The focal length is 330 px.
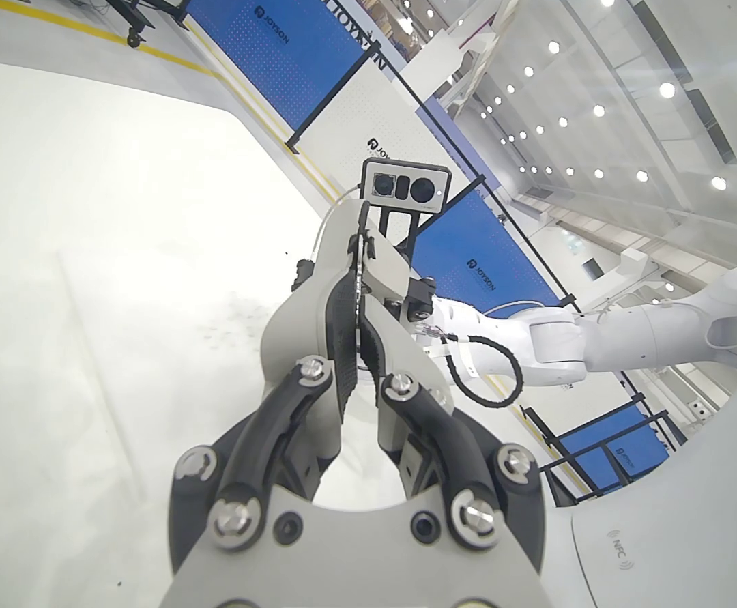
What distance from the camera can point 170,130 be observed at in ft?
1.462

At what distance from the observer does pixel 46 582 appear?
14.4cm

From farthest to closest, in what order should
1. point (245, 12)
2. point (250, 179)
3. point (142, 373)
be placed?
point (245, 12), point (250, 179), point (142, 373)

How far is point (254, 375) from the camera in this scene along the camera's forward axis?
1.067 feet

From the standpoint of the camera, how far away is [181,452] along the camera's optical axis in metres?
0.234

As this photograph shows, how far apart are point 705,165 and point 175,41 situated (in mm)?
6799

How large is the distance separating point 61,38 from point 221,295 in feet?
6.720

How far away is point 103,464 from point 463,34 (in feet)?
23.879

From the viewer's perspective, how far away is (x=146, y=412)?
0.229m

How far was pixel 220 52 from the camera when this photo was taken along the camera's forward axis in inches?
108.61

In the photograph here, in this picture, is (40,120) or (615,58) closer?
(40,120)

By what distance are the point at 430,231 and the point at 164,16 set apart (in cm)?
288.9

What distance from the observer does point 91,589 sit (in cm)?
15.6

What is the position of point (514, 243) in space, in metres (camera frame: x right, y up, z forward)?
(1.356, 0.565, 3.023)

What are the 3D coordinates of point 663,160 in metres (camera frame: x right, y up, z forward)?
(4.857, 2.356, 5.072)

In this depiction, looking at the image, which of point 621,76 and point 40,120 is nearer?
point 40,120

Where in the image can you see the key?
(359, 253)

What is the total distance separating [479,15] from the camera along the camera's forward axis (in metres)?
5.238
